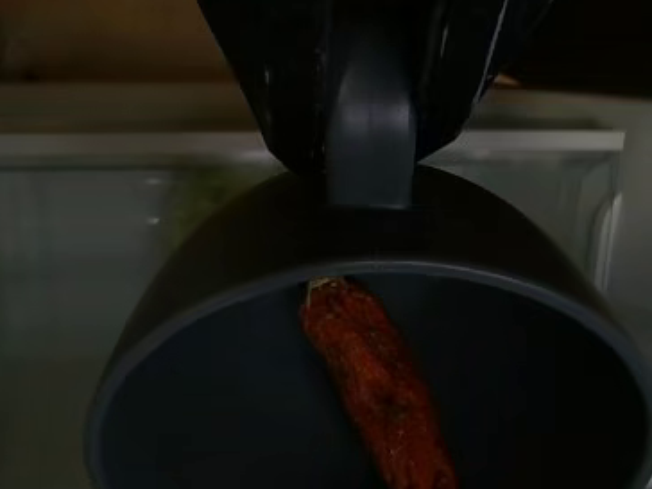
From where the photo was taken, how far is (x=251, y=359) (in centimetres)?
16.1

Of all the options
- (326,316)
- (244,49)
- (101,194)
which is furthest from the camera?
(101,194)

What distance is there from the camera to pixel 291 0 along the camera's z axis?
7.0cm

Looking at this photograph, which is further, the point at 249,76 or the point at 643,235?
the point at 643,235

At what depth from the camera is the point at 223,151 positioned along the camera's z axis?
422mm

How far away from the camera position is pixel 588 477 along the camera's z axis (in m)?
0.127

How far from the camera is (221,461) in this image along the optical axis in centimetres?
15.4

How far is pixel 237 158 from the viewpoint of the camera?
427 millimetres

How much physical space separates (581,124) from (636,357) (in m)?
0.420

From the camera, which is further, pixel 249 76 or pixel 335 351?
pixel 335 351

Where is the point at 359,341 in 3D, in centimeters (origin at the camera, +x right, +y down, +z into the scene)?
(0.6, 1.8, 13.5)

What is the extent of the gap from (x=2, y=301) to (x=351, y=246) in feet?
1.350

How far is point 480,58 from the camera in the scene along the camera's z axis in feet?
0.253

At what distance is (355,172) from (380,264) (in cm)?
1.3

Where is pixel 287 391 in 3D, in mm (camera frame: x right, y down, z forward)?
(-9, 34, 165)

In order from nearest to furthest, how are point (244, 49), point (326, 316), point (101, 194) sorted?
point (244, 49), point (326, 316), point (101, 194)

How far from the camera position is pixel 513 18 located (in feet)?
0.238

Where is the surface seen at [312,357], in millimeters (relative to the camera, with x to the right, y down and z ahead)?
(-3, 26, 166)

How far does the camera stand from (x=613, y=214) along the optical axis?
0.489 metres

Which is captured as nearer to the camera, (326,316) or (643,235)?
(326,316)

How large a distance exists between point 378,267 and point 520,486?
0.084 meters

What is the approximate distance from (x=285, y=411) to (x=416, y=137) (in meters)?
0.096

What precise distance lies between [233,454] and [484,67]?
4.29 inches
